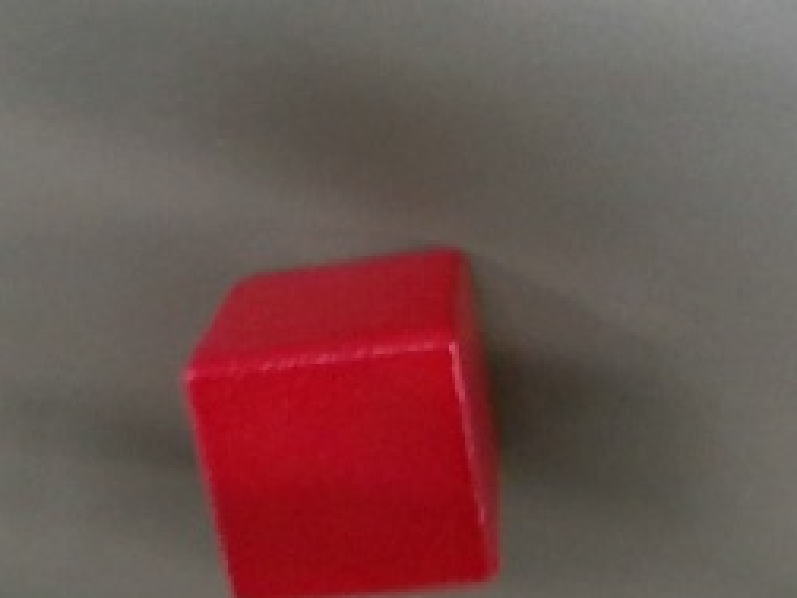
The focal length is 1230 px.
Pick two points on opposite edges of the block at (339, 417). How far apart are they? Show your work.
True size ≈ 6.4 cm
Endpoints: (318, 268), (365, 597)
Apparent size = √((365 − 318)² + (597 − 268)²) = 332 px
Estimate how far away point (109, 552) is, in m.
0.279
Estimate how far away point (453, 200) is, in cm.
24.9
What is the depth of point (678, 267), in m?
0.249
